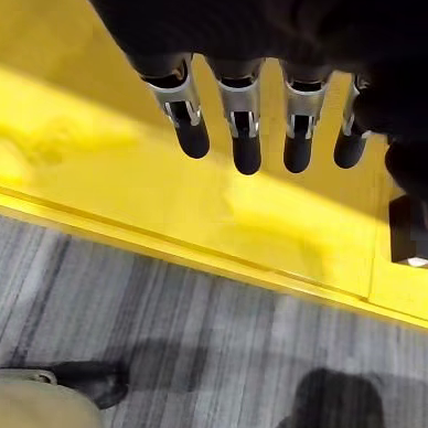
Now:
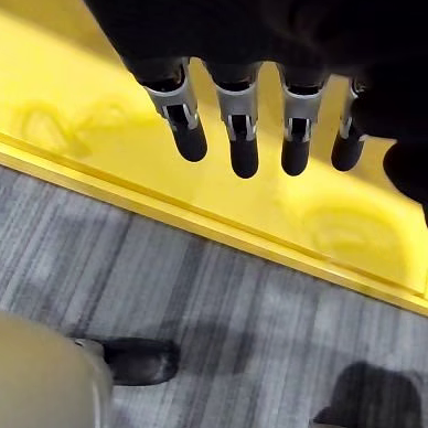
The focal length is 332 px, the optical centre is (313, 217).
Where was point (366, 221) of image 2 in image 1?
[311, 228]
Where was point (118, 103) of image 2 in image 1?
[39, 119]
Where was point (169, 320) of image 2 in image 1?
[116, 340]
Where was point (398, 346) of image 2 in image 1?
[357, 349]
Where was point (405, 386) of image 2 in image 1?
[365, 388]
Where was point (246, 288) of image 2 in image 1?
[199, 302]
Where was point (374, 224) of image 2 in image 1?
[319, 231]
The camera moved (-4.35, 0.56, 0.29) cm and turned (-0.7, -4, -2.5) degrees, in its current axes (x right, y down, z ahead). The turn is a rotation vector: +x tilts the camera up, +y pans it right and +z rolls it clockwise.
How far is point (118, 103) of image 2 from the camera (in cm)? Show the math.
In image 1: (39, 119)
Lens distortion: small
Without the rotation = (39, 119) rotated by (0.7, 4, 2.5) degrees = (79, 109)
Disparity in x = 79 − 118 = -39 px
Pixels from centre = 79 − 313 = -234 px
Depth = (focal length × move right − pixels from centre × move ahead) / disparity = (332 × (-4.35) − (-234) × 0.29) / (-39) = (-1444.2 − (-67.86)) / (-39) = -1376.34 / (-39) = 35.3 cm
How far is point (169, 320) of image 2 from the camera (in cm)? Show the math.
In image 1: (116, 340)
Lens distortion: small
Without the rotation = (116, 340) rotated by (0.7, 4, 2.5) degrees = (142, 323)
Disparity in x = 142 − 169 = -27 px
Pixels from centre = 142 − 313 = -171 px
Depth = (focal length × move right − pixels from centre × move ahead) / disparity = (332 × (-4.35) − (-171) × 0.29) / (-27) = (-1444.2 − (-49.59)) / (-27) = -1394.61 / (-27) = 51.7 cm
